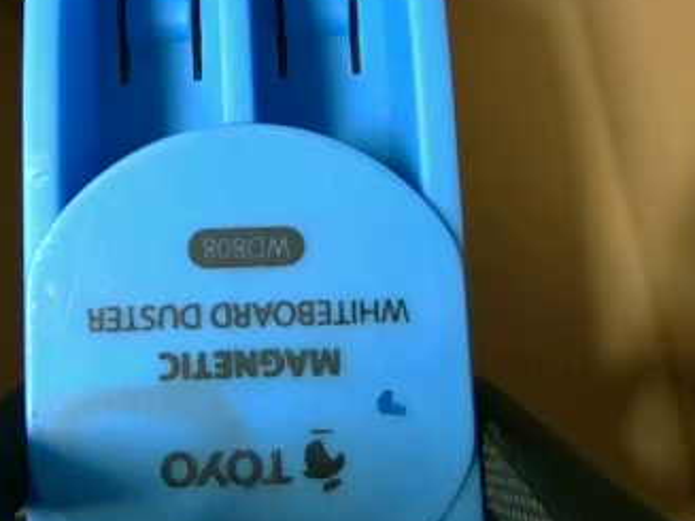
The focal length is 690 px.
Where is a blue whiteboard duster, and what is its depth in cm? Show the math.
Position in the image: (249, 383)
Edges: (24, 190), (458, 183)
Size in the image = sqrt((458 - 24)^2 + (190 - 183)^2) = 434 px
Actual size ≈ 5.1 cm
Depth = focal length * actual size / size in the image = 690 * 5.1 / 434 = 8.1 cm
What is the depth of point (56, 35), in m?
0.08
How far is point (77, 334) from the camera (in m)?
0.08
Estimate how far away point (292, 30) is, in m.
0.09
